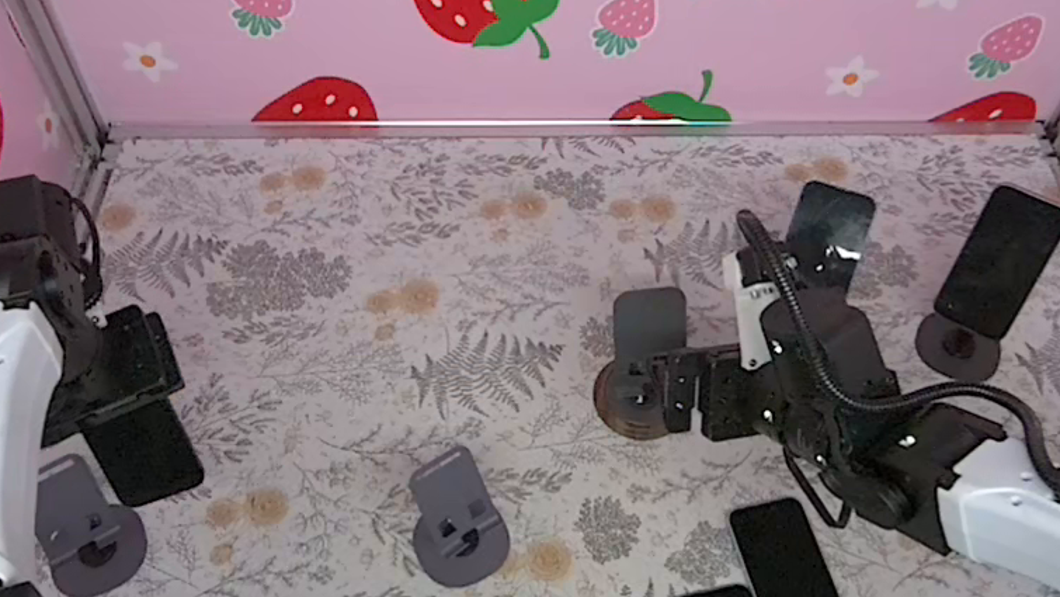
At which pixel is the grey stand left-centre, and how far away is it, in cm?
(461, 540), 85.9 cm
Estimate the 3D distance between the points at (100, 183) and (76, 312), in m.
0.649
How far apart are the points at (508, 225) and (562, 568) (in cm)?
39.3
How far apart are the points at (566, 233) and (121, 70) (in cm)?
55.6
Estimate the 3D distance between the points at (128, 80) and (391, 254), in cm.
39.1
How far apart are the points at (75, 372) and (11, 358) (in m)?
0.147
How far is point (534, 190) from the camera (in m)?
1.181
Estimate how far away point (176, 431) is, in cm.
81.1
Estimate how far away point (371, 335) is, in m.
1.054
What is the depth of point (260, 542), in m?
0.915
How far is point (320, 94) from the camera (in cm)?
123.8
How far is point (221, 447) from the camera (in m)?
0.974
